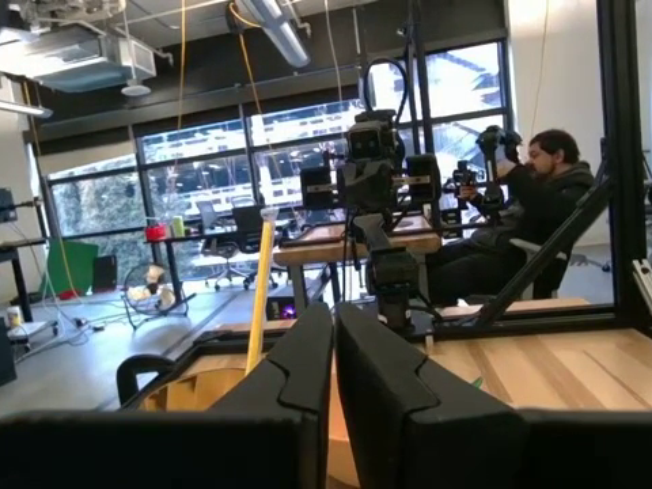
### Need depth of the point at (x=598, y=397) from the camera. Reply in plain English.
Seen from the camera, the point at (x=598, y=397) lies at a depth of 0.52 meters.

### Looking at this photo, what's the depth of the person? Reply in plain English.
The z-distance from the camera to the person is 2.12 meters.

